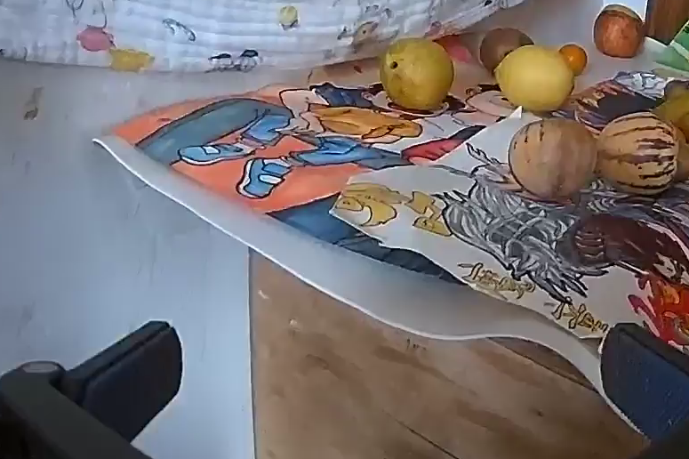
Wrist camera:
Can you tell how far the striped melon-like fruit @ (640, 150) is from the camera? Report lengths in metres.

Around 0.355 metres.

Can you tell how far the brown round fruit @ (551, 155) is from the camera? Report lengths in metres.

Around 0.336 metres.

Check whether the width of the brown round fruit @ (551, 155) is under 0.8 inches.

No.

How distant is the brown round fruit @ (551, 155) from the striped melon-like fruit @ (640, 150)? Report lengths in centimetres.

About 6.0 centimetres apart.

